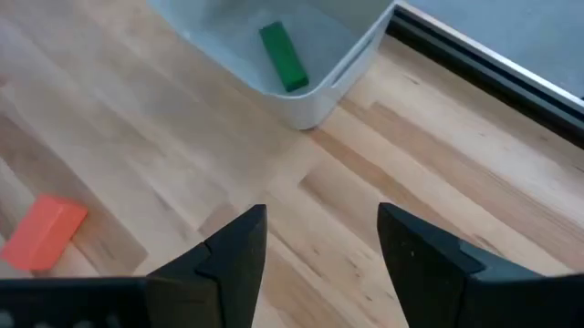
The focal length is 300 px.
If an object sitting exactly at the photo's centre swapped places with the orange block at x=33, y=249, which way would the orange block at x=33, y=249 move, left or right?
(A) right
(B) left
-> (A) right
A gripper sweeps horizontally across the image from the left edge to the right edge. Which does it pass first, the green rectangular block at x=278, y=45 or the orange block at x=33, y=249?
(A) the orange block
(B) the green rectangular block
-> (A) the orange block
